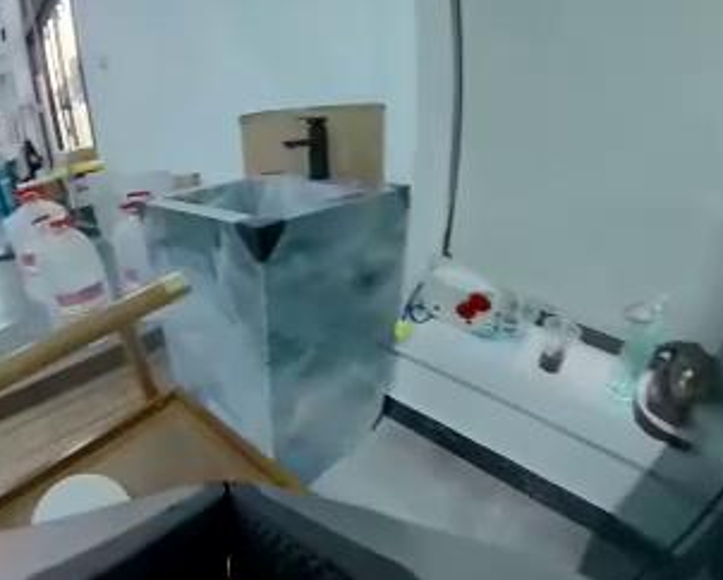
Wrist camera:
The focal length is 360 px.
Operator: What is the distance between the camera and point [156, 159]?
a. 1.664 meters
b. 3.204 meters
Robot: a
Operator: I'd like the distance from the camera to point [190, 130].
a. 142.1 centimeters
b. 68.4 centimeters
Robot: a
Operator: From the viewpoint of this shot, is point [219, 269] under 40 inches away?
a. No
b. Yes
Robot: b
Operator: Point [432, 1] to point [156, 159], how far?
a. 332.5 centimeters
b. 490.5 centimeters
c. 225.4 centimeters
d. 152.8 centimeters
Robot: d
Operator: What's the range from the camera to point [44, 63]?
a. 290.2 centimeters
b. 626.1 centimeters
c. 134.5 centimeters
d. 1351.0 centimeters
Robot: a
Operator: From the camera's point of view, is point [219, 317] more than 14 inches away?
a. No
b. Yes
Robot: b
